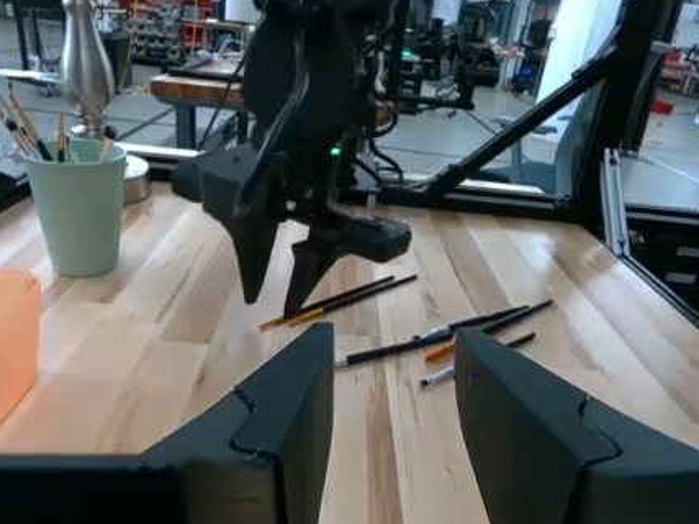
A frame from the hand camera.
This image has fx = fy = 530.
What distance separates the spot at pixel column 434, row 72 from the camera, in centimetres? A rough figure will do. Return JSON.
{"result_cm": 220}
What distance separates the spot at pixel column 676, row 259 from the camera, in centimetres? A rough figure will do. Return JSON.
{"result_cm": 81}
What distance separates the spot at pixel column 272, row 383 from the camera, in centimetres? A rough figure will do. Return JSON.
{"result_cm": 8}
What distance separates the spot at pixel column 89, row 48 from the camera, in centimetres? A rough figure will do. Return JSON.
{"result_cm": 59}
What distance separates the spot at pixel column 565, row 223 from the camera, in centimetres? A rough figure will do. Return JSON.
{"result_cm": 78}
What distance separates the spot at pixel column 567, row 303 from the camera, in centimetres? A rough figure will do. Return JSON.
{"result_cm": 54}
